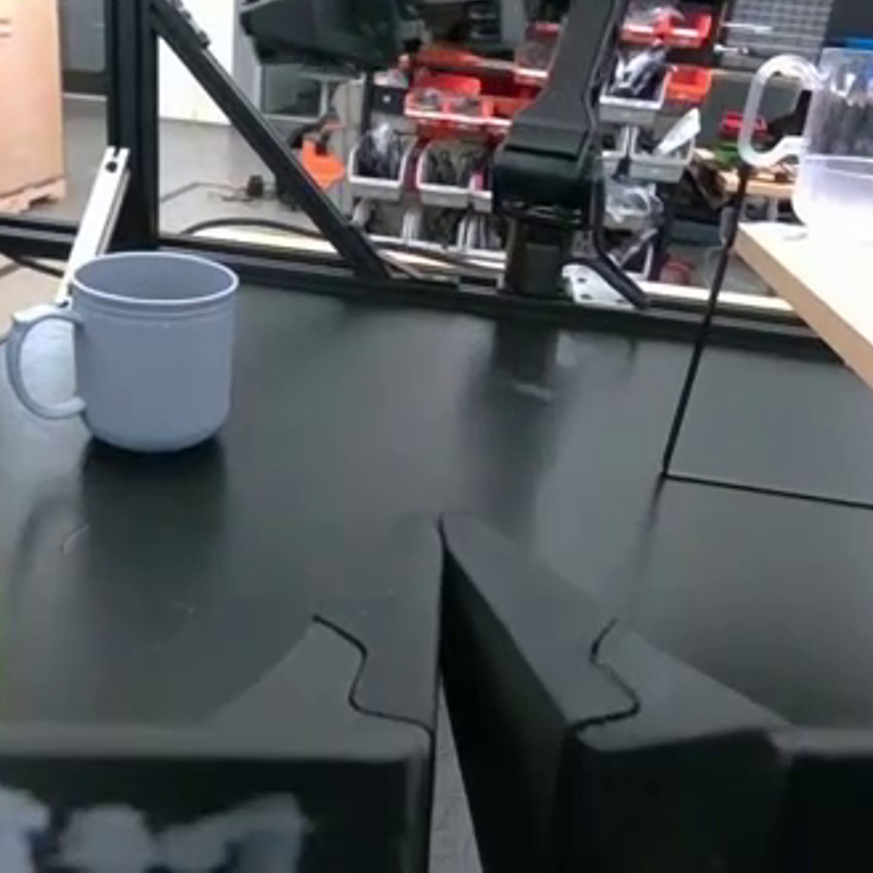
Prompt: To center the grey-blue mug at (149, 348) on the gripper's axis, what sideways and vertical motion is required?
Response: left: 111 mm; down: 72 mm

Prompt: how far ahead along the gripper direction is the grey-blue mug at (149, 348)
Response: roughly 315 mm

